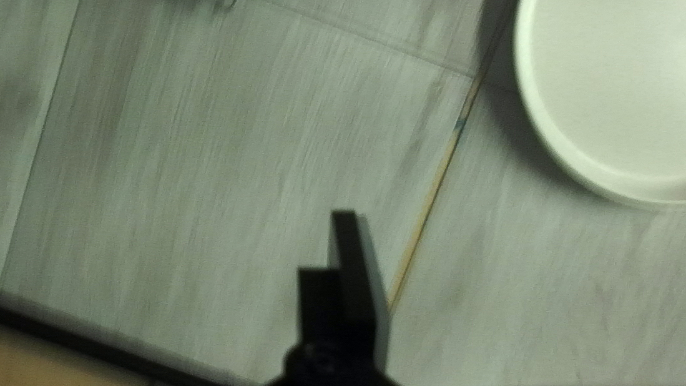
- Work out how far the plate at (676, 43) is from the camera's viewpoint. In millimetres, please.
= 548
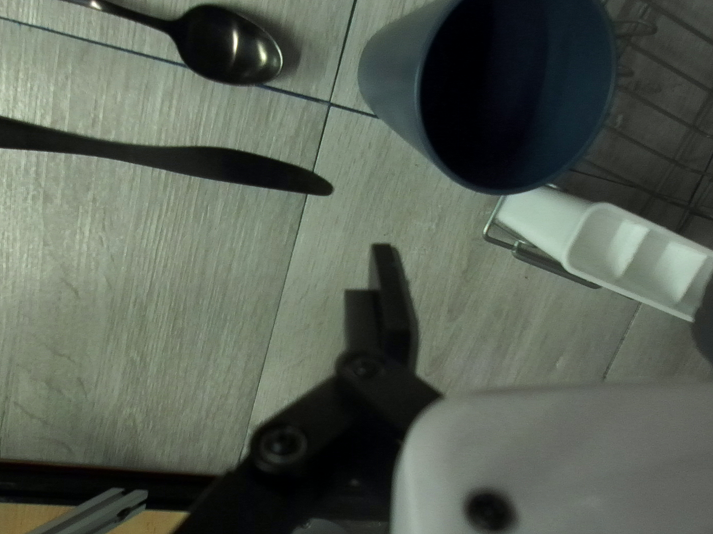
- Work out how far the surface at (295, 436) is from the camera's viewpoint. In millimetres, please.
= 97
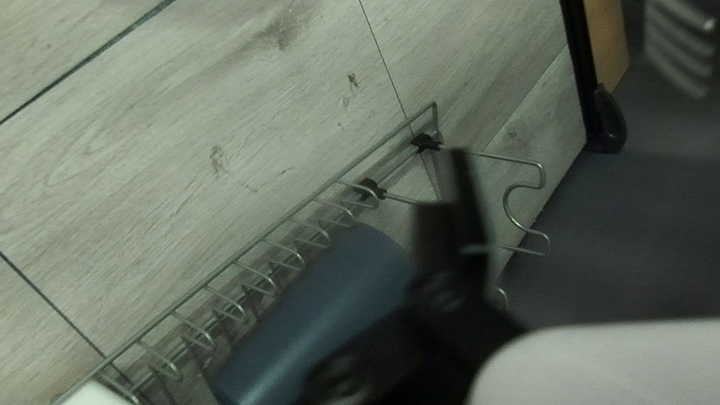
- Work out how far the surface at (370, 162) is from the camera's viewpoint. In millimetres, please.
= 550
